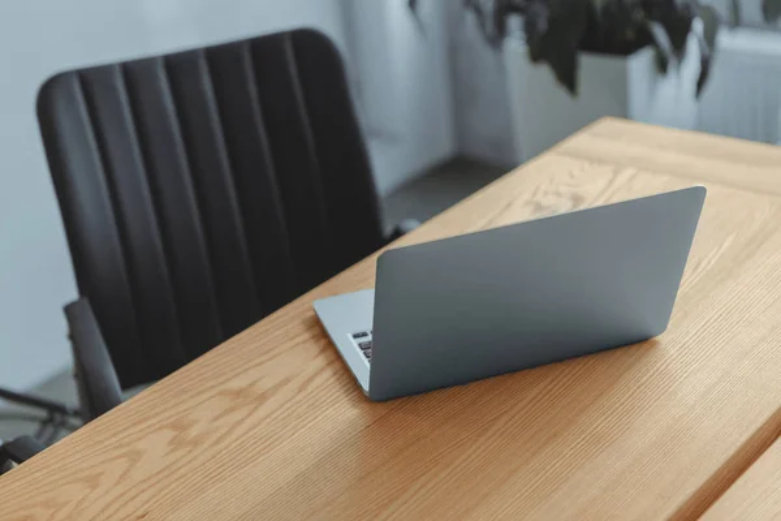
<question>Actual length of the laptop at [517, 296], please.
A: 20 centimetres B: 12 centimetres C: 33 centimetres D: 7 centimetres</question>
<answer>C</answer>
<question>How far apart, point to point, are the laptop at [517, 296] and the office chair at [202, 198]?
A: 54 centimetres B: 84 centimetres C: 128 centimetres D: 197 centimetres</question>
<answer>A</answer>
<question>I'm about to grab the office chair at [202, 198]. How wide is it?
A: 47 centimetres B: 25 centimetres C: 86 centimetres</question>
<answer>A</answer>
<question>Identify whichever of the office chair at [202, 198] and the laptop at [517, 296] lies farther from the camera.
A: the laptop B: the office chair</question>
<answer>B</answer>
